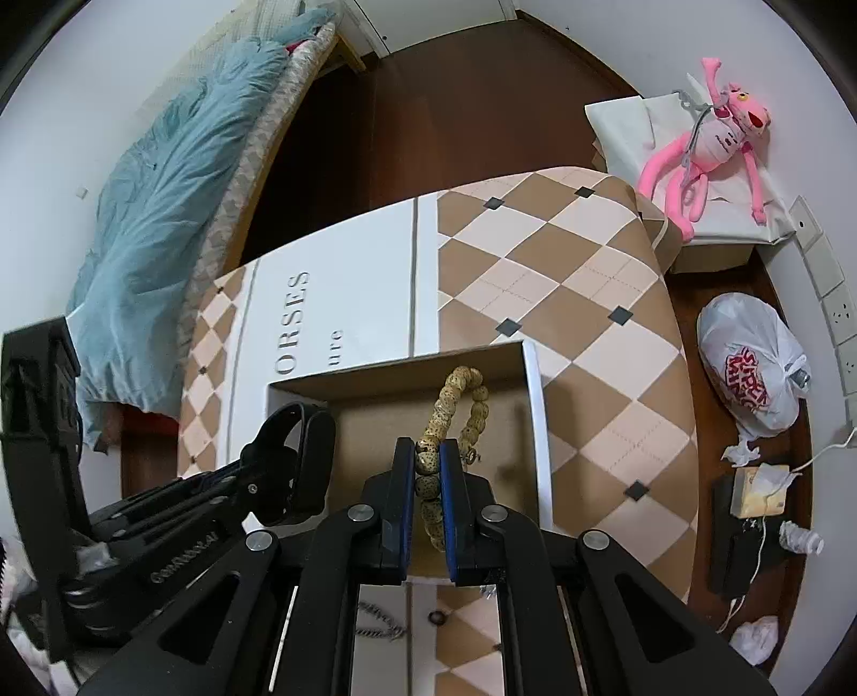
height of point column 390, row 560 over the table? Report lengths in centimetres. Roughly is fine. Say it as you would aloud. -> Sixteen centimetres.
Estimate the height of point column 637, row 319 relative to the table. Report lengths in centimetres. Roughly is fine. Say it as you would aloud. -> Zero centimetres.
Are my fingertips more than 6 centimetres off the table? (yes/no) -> Yes.
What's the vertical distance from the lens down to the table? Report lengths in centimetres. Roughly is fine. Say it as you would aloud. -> Twenty-two centimetres.
